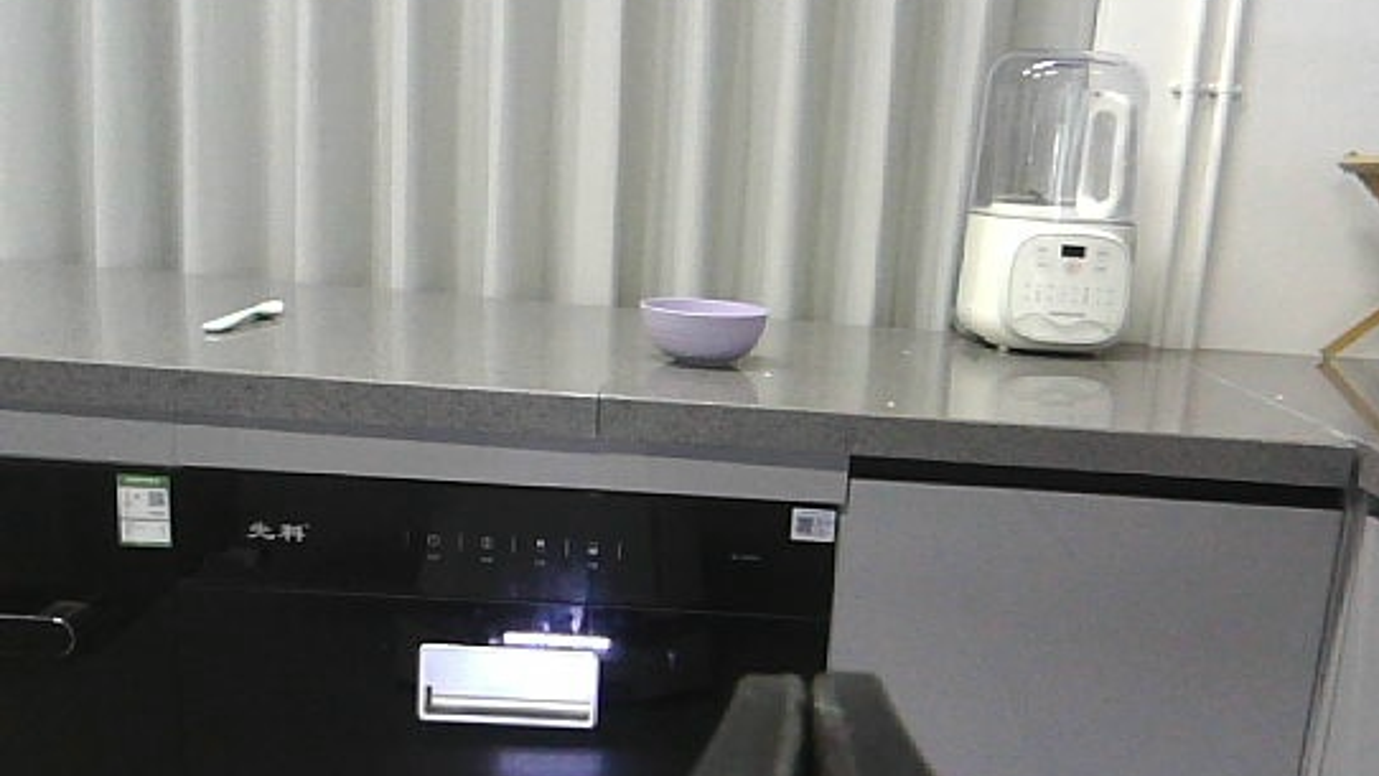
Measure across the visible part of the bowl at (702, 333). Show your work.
True size ~ 11.3 cm
Opposite edges: (650, 333), (762, 333)
Size in pixels = 762 - 650 = 112 px
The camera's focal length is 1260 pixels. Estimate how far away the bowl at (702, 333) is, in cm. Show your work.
Distance = focal length * true size / size in pixels = 1260 * 11.3 / 112 = 127.1 cm
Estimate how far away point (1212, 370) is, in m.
1.569
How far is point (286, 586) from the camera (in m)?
1.151
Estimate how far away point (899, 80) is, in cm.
168.7
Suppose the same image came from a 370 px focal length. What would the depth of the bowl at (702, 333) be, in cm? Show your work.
Distance = focal length * true size / size in pixels = 370 * 11.3 / 112 = 37.3 cm
